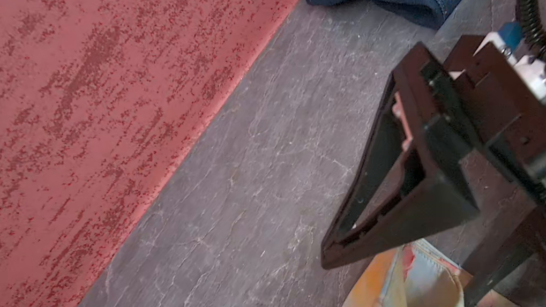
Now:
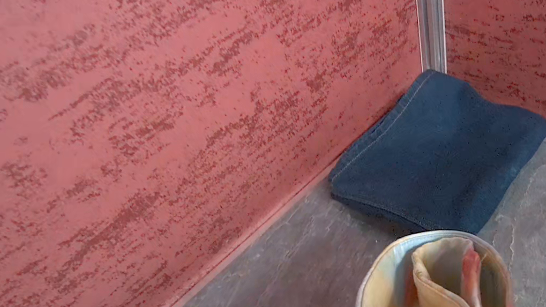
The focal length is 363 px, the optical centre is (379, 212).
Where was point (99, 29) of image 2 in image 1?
out of view
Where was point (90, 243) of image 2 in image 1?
[70, 89]
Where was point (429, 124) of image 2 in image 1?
out of view
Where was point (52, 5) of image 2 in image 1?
out of view
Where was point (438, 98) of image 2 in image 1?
out of view
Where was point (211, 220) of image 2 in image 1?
[192, 59]
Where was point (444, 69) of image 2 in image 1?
out of view
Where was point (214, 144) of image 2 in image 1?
out of view
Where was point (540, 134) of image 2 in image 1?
out of view
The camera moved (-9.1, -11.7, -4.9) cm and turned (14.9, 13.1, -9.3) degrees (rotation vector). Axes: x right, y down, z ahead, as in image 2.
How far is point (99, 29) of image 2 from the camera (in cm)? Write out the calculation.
Match in image 1: out of view, so can't triangulate
Depth ≈ 31.0 cm
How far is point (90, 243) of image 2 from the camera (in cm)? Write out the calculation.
Match in image 1: (70, 89)
Lens distortion: small, but non-square pixels can throw off triangulation
Depth ≈ 37.5 cm
